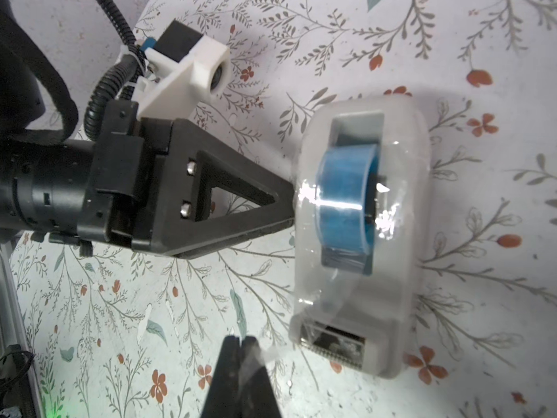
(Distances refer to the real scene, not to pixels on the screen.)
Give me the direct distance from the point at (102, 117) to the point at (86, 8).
approx. 0.39 meters

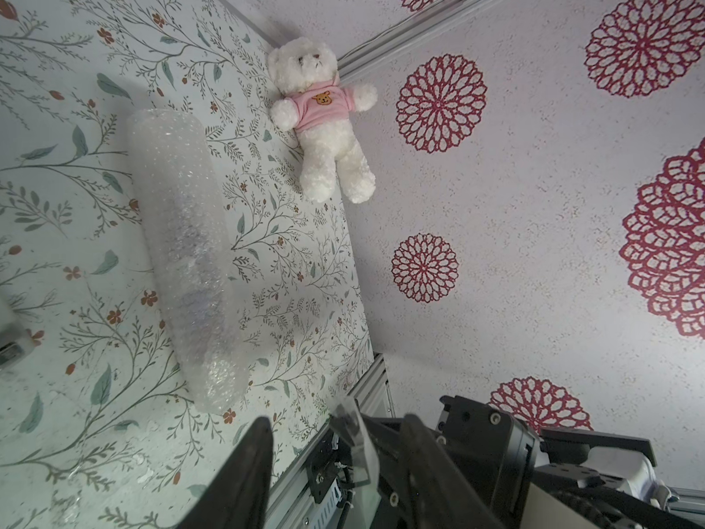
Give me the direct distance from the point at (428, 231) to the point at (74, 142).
approx. 0.69 meters

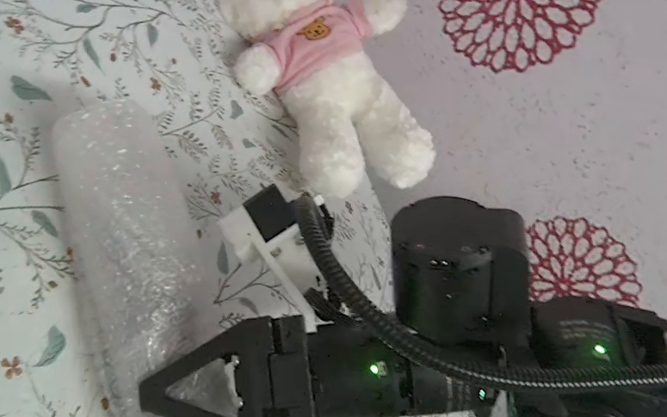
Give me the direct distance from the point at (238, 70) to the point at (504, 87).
approx. 0.39 meters

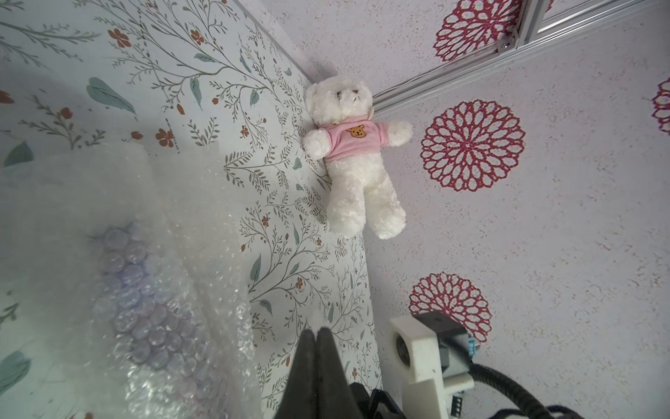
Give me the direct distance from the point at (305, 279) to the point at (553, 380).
approx. 0.55 meters

